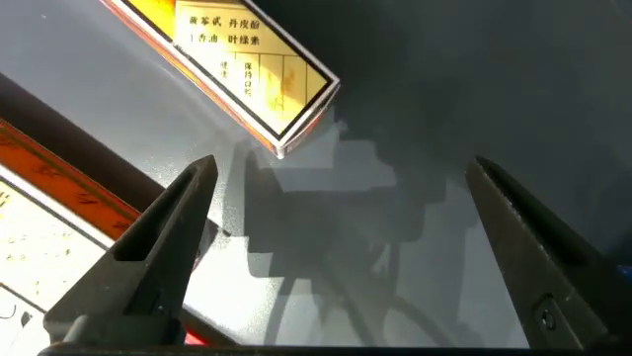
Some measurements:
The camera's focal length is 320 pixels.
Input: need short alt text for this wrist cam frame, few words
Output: Gripper over printed boxes on grey surface
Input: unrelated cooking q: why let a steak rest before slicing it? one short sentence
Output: Resting helps the meat keep more of its juices when it's cut.
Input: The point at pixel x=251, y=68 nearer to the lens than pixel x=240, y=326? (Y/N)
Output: Y.
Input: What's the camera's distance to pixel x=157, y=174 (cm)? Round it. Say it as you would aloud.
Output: Seventeen centimetres.
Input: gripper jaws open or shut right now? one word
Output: Open
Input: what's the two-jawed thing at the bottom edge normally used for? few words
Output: Grasping and holding objects
